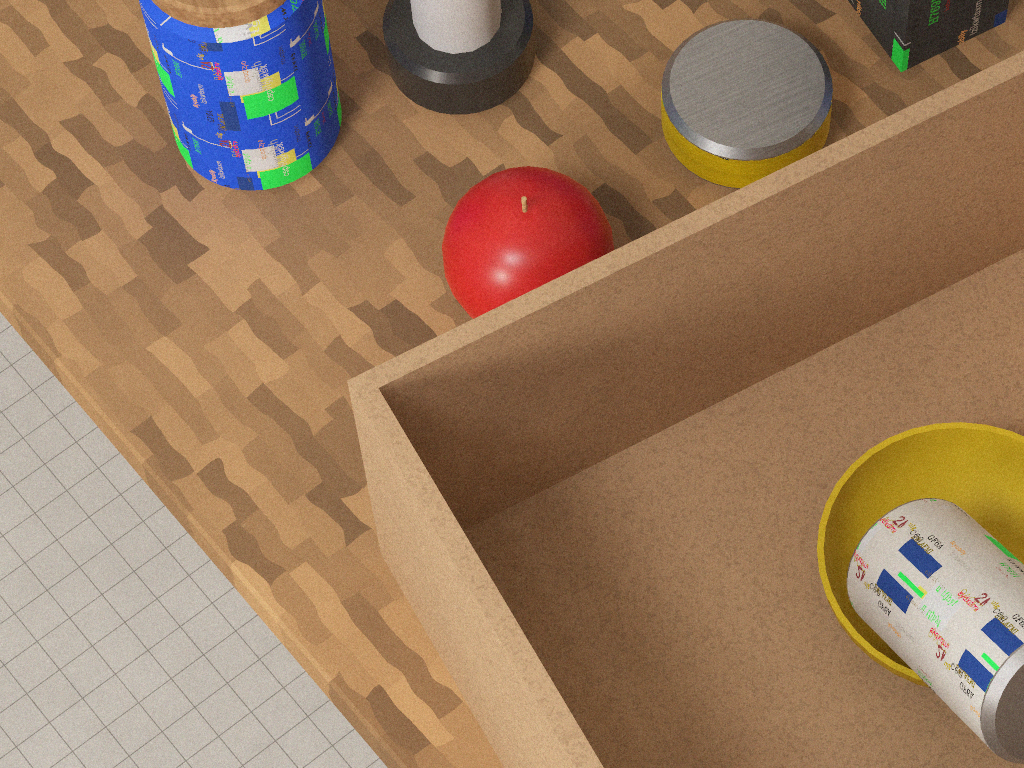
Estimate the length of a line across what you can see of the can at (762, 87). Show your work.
Actual size: about 8.8 cm
Endpoints: (664, 136), (823, 58)
Size in the image = sqrt((823 - 664)^2 + (136 - 58)^2) = 177 px
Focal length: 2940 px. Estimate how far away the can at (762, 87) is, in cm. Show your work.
Depth = focal length * actual size / size in the image = 2940 * 8.8 / 177 = 146.2 cm
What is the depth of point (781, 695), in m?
1.334
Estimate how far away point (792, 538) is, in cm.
137.2
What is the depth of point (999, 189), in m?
1.374
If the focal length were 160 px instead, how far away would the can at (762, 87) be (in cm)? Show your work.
Depth = focal length * actual size / size in the image = 160 * 8.8 / 177 = 8.0 cm
